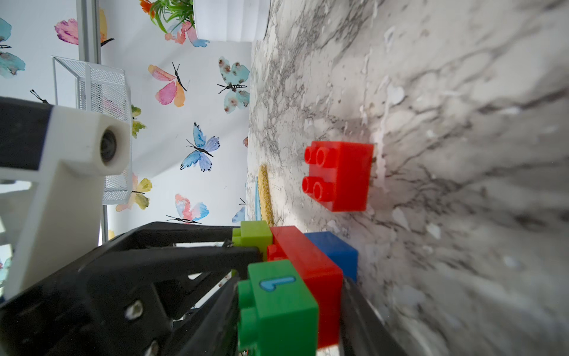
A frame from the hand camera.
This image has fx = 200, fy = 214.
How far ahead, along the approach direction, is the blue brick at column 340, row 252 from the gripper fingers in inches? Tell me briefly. I'd say 0.6 inches.
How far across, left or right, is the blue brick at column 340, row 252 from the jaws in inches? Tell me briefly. 1.1 inches to the right.
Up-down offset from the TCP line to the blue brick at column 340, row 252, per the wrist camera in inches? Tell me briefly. Around 0.3 inches up, I think.
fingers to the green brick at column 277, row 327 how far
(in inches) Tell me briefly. Around 1.4 inches to the green brick at column 277, row 327.
